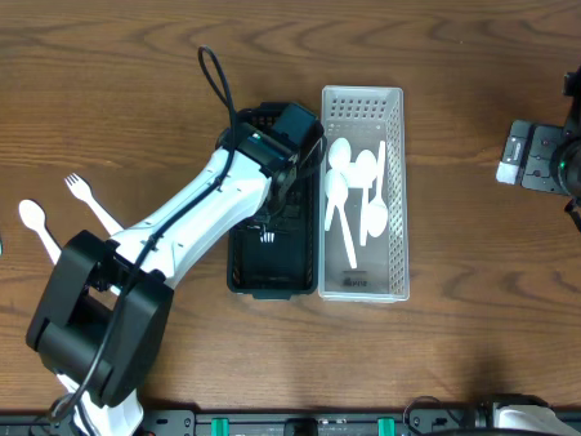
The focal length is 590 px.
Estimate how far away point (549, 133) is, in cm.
58.5
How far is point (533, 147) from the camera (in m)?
0.590
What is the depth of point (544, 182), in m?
0.594
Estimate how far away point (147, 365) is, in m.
0.505
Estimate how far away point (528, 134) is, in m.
0.608
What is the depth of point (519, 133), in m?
0.609
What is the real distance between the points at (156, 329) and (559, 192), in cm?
41.8
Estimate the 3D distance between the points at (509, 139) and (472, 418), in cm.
34.1
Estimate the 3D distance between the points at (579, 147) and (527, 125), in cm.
7.9
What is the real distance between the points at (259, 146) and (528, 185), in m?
0.277
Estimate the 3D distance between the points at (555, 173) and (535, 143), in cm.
3.9
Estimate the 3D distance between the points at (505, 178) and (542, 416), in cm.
26.6
